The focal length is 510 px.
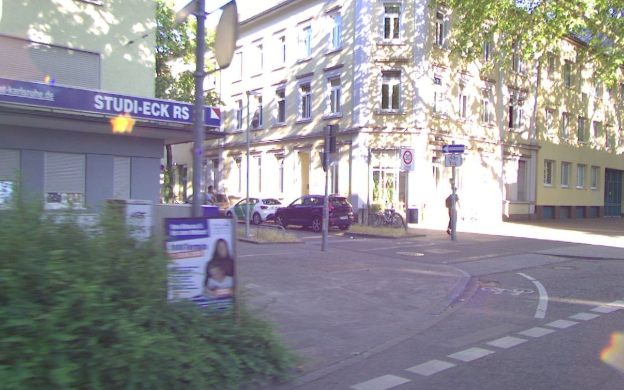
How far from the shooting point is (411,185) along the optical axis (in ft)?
85.4

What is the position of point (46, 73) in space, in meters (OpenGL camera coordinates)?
(-7.80, 3.44, -15.07)

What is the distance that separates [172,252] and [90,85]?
1295 cm

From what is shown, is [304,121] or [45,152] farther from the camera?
[304,121]

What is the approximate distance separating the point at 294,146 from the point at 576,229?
15570 mm

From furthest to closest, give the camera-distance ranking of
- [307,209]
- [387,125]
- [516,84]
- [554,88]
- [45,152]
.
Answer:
[554,88] > [516,84] > [387,125] > [307,209] > [45,152]

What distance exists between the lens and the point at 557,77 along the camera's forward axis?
35.8 m

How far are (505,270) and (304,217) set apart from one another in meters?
12.8

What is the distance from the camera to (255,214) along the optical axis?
2701 cm

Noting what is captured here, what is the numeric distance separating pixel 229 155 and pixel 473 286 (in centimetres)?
2848

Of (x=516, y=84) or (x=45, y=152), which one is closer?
(x=45, y=152)

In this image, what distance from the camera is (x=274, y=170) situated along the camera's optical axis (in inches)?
1270

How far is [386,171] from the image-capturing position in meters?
31.9

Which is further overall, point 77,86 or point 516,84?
point 516,84

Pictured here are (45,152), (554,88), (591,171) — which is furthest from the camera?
(591,171)

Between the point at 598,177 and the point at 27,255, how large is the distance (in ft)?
146

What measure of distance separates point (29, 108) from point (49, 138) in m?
1.31

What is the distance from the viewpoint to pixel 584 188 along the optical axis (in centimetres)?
3824

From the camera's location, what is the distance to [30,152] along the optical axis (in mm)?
14514

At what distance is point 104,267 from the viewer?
171 inches

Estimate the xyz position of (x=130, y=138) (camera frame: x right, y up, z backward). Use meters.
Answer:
(-5.80, 1.72, -16.33)

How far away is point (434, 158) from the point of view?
88.8ft

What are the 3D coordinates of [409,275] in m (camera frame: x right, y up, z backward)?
(1.92, -1.52, -10.07)
